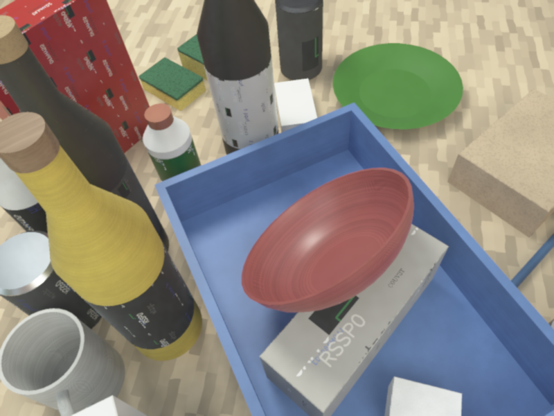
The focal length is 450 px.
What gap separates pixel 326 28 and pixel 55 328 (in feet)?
2.01

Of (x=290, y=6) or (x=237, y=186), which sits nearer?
(x=237, y=186)

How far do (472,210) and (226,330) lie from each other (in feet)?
1.09

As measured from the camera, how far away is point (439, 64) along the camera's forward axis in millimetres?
671

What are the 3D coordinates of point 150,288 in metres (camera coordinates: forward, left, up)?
(0.356, 0.099, -0.063)

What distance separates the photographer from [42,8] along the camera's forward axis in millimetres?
469

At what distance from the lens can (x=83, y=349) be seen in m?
0.38

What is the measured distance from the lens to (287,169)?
22.89 inches

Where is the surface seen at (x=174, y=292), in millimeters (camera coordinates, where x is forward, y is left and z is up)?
(396, 90, -74)

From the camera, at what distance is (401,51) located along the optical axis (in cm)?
69.5

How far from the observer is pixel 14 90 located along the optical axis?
1.067 ft

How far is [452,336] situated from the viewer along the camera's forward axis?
1.512ft

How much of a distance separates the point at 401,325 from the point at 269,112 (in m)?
0.28

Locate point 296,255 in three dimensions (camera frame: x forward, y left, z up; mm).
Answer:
(470, -20, -49)

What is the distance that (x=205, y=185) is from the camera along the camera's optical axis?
1.746ft

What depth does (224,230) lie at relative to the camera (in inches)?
21.72

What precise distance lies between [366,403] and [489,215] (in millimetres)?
269

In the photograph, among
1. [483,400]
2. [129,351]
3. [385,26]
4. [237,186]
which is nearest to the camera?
[483,400]

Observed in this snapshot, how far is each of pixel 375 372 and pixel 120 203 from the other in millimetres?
294

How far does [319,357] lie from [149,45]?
2.030 feet

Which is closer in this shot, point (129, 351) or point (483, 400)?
point (483, 400)

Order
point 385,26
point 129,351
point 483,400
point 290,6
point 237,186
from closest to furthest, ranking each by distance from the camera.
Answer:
point 483,400 < point 129,351 < point 237,186 < point 290,6 < point 385,26
